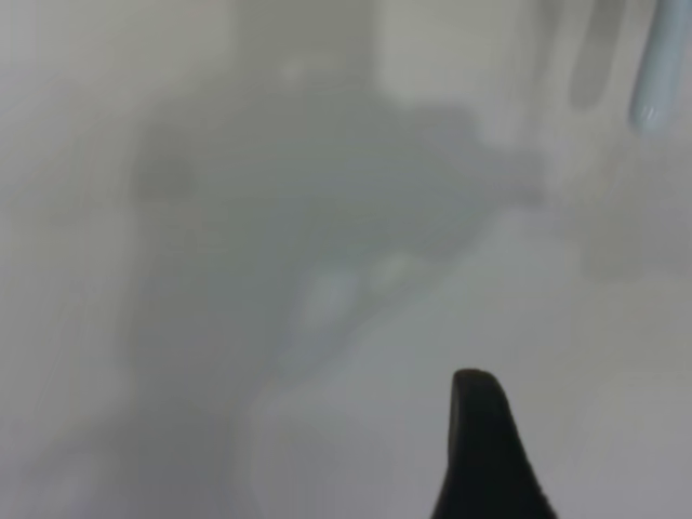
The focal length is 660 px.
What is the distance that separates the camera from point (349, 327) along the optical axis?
29.4cm

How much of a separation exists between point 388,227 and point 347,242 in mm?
19

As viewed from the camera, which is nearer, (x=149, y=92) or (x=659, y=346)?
(x=149, y=92)

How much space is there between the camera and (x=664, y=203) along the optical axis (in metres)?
0.289

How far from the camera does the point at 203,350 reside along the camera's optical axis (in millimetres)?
291

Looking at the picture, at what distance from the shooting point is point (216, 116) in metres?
0.261

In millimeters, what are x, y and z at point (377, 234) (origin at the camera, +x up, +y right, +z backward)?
(14, 11, -282)

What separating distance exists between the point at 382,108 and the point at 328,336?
0.102 meters

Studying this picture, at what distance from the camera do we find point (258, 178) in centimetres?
27.0

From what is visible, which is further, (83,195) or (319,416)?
(319,416)

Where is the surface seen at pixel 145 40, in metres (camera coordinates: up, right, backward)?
(0.085, -0.078, -0.251)

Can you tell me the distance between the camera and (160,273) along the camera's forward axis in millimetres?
279

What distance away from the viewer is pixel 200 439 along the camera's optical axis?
12.01 inches

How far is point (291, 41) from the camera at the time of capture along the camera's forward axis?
0.255 metres

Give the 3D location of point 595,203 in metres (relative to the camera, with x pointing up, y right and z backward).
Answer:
(0.027, 0.104, -0.287)

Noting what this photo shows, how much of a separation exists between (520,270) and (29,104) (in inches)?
8.28

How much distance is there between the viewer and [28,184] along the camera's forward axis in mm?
263

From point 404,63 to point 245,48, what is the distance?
0.062m

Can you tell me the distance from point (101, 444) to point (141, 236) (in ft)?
0.331

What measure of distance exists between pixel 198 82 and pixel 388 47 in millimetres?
75

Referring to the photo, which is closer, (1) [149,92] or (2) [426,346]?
(1) [149,92]
